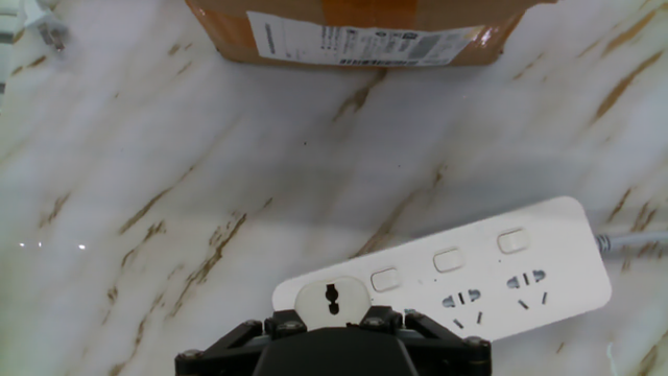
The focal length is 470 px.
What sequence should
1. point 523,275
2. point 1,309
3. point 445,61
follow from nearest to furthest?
point 523,275, point 445,61, point 1,309

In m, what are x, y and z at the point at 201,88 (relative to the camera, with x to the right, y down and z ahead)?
(-0.102, -0.079, 0.353)

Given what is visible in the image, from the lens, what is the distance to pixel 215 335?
0.333 meters

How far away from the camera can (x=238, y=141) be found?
347 mm

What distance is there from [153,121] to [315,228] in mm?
145

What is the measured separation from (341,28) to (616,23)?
221 mm

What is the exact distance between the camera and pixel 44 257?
346 mm

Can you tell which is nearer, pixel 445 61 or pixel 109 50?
pixel 445 61

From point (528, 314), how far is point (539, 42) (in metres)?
0.193

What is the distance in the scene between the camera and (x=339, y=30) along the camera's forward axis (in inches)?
10.07

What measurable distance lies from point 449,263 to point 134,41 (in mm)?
282

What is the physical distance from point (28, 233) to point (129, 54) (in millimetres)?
152

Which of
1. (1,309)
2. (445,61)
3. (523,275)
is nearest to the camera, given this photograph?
(523,275)

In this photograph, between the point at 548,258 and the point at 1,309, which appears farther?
the point at 1,309

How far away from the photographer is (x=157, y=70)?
0.356m

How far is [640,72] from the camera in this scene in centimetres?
33.6

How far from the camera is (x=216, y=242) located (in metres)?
0.340

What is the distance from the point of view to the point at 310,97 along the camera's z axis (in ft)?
1.139

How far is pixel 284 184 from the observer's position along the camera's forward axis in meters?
0.342

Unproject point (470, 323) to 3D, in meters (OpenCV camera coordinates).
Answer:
(0.076, 0.074, 0.273)

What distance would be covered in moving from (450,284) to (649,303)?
0.153 m

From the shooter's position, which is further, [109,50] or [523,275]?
[109,50]

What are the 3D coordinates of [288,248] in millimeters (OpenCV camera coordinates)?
(-35, 38, 337)
